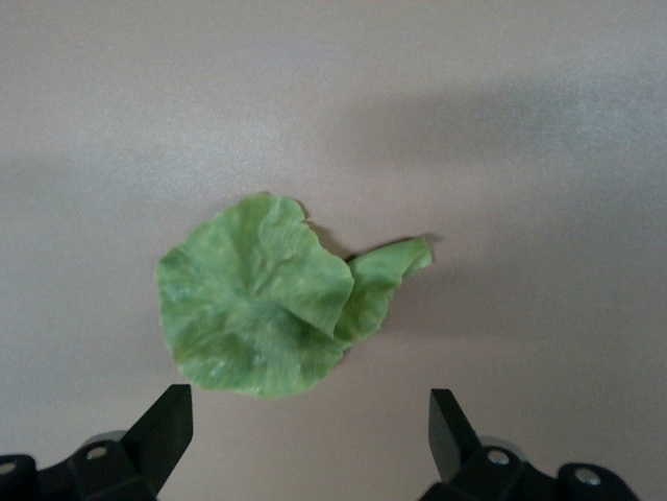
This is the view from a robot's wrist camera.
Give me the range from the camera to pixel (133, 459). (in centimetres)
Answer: Close to 11.4 cm.
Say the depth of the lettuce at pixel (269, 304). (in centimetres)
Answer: The camera is 21.9 cm from the lettuce at pixel (269, 304).
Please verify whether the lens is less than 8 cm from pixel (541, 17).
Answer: No.
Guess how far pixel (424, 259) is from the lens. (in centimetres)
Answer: Around 20.6 cm.
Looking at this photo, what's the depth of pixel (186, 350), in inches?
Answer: I'd say 9.0 in.
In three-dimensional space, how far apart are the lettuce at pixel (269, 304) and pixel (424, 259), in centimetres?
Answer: About 8.6 cm.
